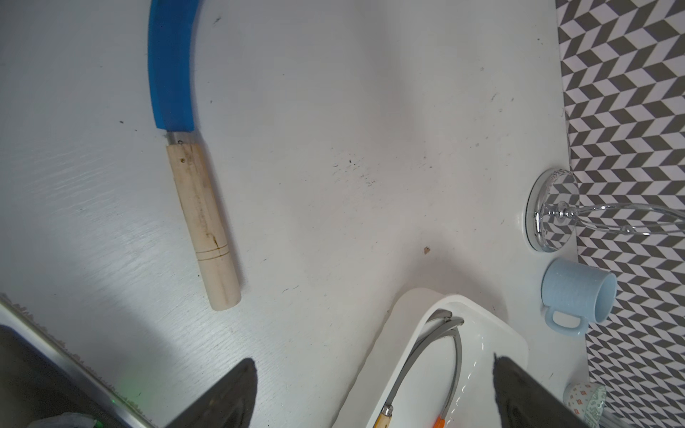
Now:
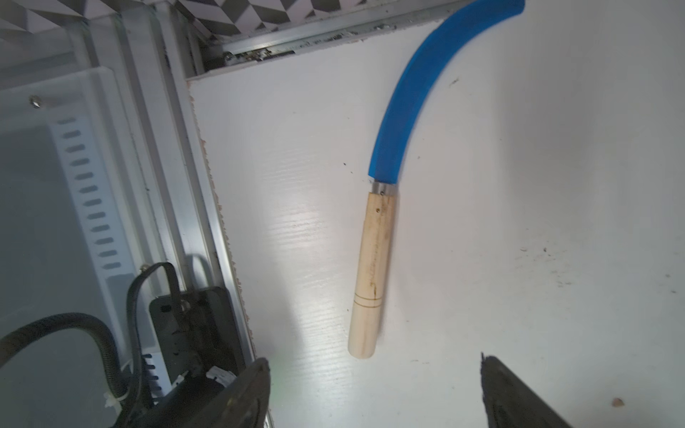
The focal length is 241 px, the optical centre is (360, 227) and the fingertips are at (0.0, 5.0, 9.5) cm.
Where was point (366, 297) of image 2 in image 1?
[208, 250]
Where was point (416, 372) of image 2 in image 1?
[291, 299]
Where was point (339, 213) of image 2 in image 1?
[142, 179]
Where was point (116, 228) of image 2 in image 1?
out of view
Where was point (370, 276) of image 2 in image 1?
[203, 228]
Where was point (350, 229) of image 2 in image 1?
[162, 189]
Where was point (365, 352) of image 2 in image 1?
[230, 300]
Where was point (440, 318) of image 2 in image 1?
[290, 244]
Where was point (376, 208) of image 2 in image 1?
[179, 159]
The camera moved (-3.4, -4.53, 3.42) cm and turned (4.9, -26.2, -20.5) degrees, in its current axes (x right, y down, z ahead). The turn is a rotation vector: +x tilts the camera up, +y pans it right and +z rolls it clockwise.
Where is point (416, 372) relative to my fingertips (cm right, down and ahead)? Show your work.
Same point in image 1: (291, 299)
Lens distortion: small
With the camera's turn undone = (291, 299) rotated by (-4.9, 26.2, 20.5) degrees = (377, 309)
Shift in y = 309 - 372 = -63 px
Pixels from centre = 309 - 227 = 82 px
Depth = (focal length * move down - pixels from centre * move ahead) / shift = (241 * (-4.53) - 82 * 3.42) / (-63) = (-1091.73 - 280.44) / (-63) = -1372.17 / (-63) = 21.8 cm
Right of the camera ~ 4.9 cm
Down from the camera ~ 12.3 cm
From the fingertips = (right, down, depth) - fingertips = (4.9, 12.3, 21.8) - (0.0, 5.0, 9.5) = (4.9, 7.3, 12.3) cm
Is that point where the fingertips would close? no
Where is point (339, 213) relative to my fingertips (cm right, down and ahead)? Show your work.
Same point in image 1: (142, 179)
Lens distortion: small
With the camera's turn undone = (142, 179) rotated by (-4.9, 26.2, 20.5) degrees = (310, 169)
Shift in y = 169 - 213 = -44 px
Pixels from centre = 169 - 227 = -58 px
Depth = (focal length * move down - pixels from centre * move ahead) / shift = (241 * (-4.53) - (-58) * 3.42) / (-44) = (-1091.73 - (-198.36)) / (-44) = -893.37 / (-44) = 20.3 cm
Right of the camera = (x - centre x) * depth / focal length = (339 - 360) * 20.3 / 241 = -1.8 cm
Down from the camera = (y - centre y) * depth / focal length = (213 - 227) * 20.3 / 241 = -1.2 cm
From the fingertips = (right, down, depth) - fingertips = (-1.8, -1.2, 20.3) - (0.0, 5.0, 9.5) = (-1.8, -6.2, 10.8) cm
Is that point where the fingertips would close? no
